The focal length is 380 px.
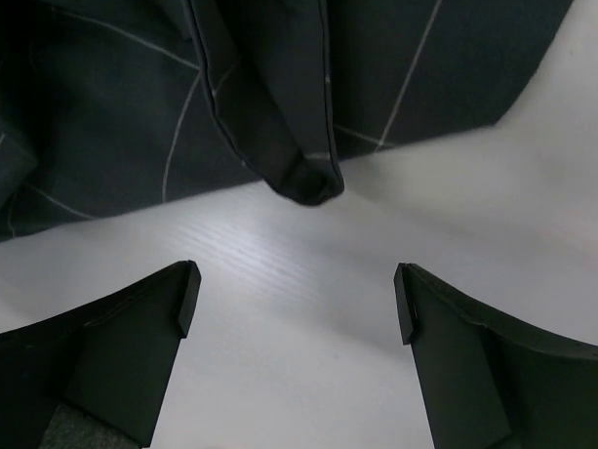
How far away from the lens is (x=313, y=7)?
134mm

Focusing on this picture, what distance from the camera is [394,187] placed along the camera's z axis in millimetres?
181

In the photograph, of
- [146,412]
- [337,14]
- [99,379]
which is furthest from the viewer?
[337,14]

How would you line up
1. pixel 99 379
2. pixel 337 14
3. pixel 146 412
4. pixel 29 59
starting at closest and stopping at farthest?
pixel 99 379 < pixel 146 412 < pixel 337 14 < pixel 29 59

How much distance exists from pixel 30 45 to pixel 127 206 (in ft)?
0.295

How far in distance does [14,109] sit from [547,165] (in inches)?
9.86

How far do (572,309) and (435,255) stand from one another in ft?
0.229

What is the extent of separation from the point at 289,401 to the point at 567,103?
213mm

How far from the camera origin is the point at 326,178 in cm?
14.7

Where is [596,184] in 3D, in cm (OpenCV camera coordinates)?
(13.0, -1.7, 16.2)

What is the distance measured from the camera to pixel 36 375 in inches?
2.69

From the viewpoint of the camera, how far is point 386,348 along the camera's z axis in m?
0.208

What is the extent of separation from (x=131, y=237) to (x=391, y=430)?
18.8cm

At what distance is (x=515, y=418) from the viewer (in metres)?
0.066

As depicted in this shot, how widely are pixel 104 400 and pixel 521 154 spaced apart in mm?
178

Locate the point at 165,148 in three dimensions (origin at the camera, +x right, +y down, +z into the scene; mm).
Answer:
(-64, -36, 184)

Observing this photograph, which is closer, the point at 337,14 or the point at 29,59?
the point at 337,14

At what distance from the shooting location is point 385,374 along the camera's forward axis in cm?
21.3

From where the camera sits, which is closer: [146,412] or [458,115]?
[146,412]

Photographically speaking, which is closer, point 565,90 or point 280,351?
point 565,90

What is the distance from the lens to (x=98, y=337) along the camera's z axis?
0.087 m

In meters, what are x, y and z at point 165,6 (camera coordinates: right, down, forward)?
(-0.057, -0.094, 0.164)

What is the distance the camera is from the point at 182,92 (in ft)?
0.576
